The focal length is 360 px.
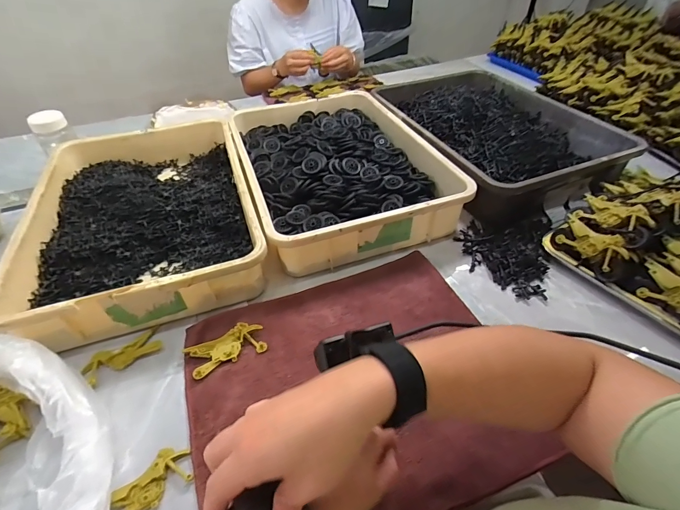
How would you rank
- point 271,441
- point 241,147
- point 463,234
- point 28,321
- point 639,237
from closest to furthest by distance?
point 271,441, point 28,321, point 639,237, point 463,234, point 241,147

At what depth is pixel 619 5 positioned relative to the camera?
1.235m

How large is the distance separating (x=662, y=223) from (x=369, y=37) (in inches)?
77.47

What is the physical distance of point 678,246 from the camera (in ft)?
1.852

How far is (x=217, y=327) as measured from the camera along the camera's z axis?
1.715ft

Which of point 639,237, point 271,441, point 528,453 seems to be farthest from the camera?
point 639,237

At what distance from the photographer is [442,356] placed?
257 millimetres

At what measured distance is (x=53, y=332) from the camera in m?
0.470

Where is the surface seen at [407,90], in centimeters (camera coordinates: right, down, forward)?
(17.3, -42.4, 93.5)

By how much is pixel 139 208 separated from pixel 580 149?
892 millimetres

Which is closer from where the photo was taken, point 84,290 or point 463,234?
point 84,290

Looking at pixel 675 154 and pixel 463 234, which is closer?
pixel 463 234

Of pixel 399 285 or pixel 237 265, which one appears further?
pixel 399 285

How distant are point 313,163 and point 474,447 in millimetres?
523

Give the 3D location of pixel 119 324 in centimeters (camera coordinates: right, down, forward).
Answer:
(-31.2, 9.8, 51.5)

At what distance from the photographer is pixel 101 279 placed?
57.4 cm

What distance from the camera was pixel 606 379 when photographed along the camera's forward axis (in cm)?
28.4

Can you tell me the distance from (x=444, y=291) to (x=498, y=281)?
0.094 meters

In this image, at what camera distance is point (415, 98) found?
95.1 centimetres

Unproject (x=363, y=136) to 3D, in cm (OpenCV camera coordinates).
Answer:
(5.4, -26.5, 81.4)

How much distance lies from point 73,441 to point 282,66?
1078 mm

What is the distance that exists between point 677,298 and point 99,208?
91.5cm

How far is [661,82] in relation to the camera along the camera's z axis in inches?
33.65
